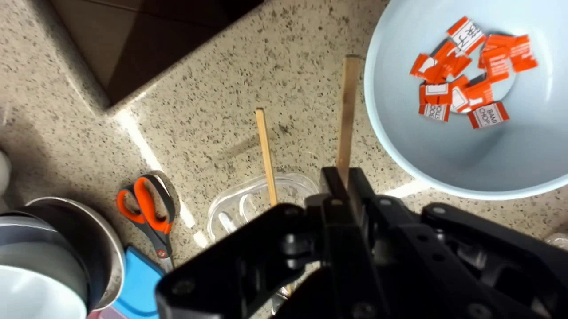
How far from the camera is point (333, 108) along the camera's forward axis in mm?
337

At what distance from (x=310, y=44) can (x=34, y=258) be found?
0.38 m

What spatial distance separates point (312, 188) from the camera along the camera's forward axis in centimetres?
36.5

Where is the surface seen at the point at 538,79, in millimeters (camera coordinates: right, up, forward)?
(216, 70, 280)

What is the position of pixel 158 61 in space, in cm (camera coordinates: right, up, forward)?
(-23.6, 18.2, 60.1)

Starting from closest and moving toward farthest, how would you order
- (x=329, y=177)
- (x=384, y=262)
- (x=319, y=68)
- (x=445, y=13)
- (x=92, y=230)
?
(x=384, y=262), (x=329, y=177), (x=445, y=13), (x=319, y=68), (x=92, y=230)

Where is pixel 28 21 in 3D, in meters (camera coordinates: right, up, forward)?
(-0.310, 0.167, 0.391)

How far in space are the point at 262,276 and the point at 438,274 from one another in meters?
0.05

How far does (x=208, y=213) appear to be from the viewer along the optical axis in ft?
1.33

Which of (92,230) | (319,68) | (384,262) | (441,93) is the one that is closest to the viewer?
(384,262)

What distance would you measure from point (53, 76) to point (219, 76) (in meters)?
0.22

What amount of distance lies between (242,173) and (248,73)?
0.375 ft

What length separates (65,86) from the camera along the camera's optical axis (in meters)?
0.41

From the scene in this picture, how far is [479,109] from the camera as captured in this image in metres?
0.30

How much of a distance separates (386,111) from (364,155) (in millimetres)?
83

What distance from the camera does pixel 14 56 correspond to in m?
0.41

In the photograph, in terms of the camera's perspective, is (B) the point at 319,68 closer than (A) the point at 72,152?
Yes

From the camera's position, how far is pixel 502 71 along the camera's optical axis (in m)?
0.29

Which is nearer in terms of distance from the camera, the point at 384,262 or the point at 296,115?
the point at 384,262

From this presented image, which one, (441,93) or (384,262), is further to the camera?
(441,93)

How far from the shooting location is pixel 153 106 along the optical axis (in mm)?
385

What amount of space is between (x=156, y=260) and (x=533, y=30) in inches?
19.19

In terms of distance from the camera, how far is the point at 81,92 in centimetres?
40.4
